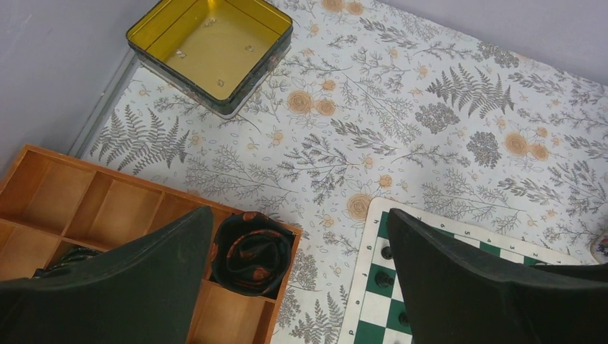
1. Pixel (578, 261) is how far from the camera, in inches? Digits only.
17.9
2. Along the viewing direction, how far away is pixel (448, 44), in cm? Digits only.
53.6
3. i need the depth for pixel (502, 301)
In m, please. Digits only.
0.063
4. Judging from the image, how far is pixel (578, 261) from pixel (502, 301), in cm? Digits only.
54.7
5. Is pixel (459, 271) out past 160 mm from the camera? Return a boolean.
False
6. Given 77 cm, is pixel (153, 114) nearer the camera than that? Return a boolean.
True
